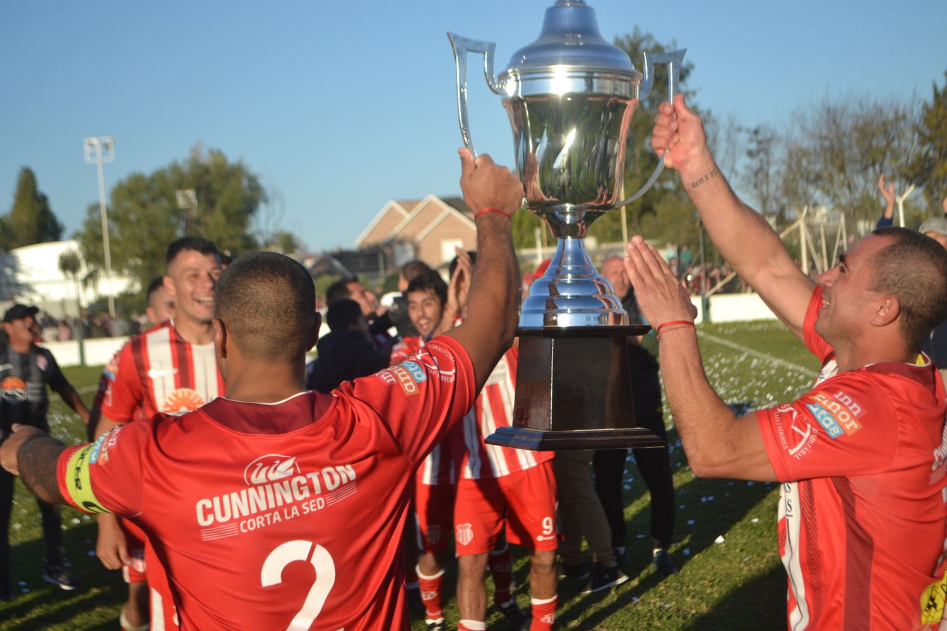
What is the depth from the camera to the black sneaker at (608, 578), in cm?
634.0
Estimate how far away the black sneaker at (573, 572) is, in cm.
678.9
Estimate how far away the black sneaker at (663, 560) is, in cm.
659.8
